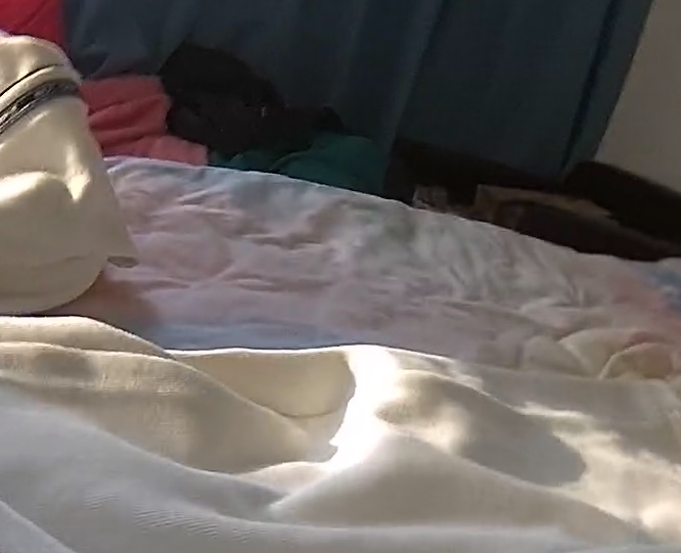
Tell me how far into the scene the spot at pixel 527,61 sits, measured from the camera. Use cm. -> Estimated at 183.1 centimetres.
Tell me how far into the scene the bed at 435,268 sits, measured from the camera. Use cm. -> Estimated at 62.0 centimetres.
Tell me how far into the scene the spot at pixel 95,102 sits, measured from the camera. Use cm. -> Estimated at 135.9 centimetres.
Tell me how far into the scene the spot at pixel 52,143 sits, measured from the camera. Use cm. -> Estimated at 43.9 centimetres.
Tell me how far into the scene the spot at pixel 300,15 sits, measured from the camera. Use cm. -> Estimated at 162.7 centimetres.
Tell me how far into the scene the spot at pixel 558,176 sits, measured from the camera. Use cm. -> Estimated at 194.4 centimetres.
